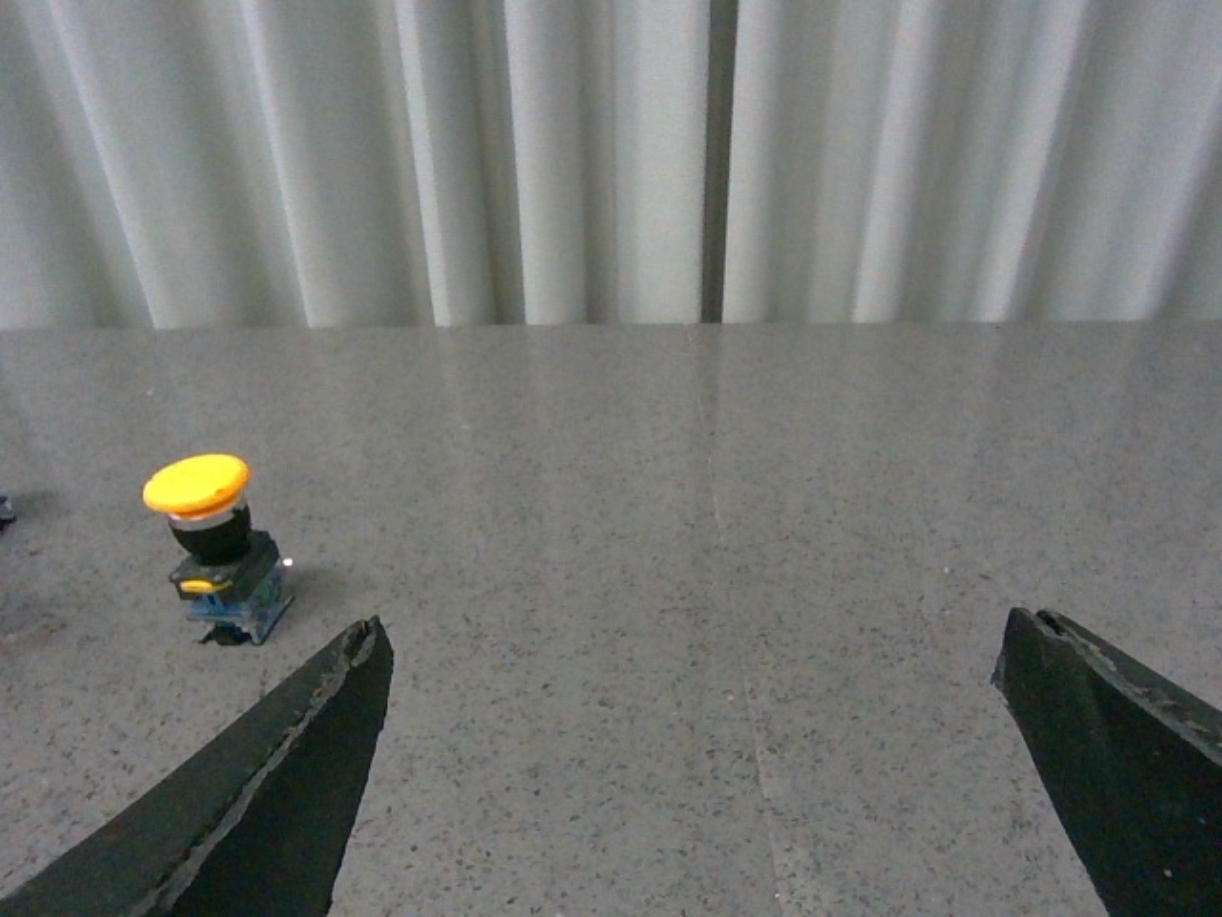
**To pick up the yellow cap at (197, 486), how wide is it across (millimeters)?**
approximately 37 millimeters

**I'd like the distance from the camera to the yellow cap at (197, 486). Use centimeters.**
approximately 30.5 centimeters

